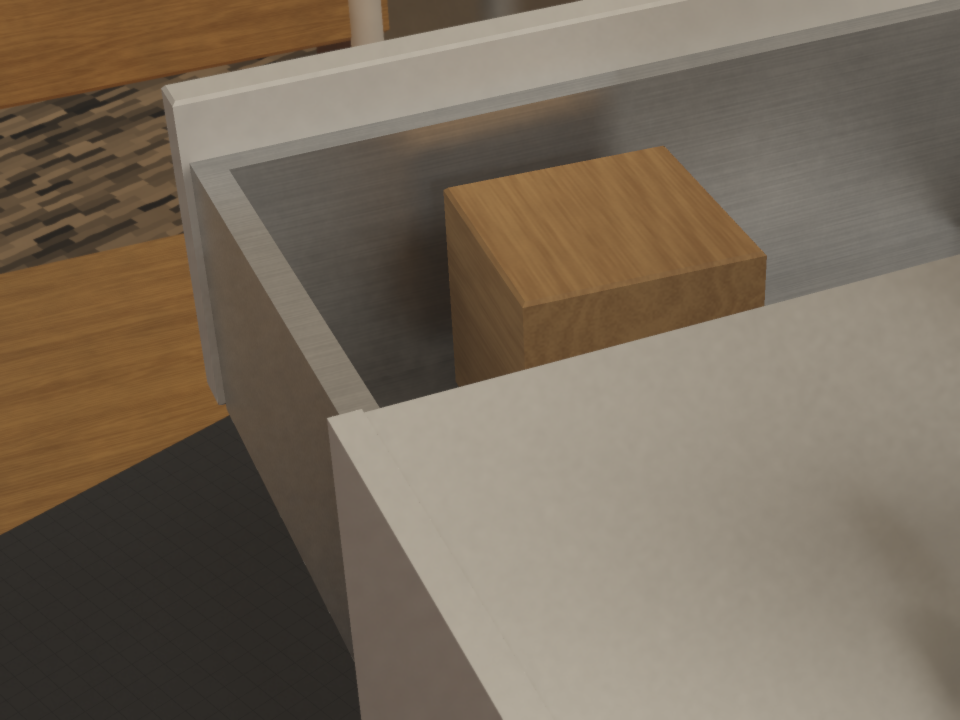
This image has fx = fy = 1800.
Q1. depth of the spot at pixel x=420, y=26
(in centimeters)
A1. 158.8

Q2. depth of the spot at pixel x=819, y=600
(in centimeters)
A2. 26.6

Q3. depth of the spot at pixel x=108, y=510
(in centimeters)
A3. 79.2

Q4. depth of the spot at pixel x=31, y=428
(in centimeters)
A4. 133.6

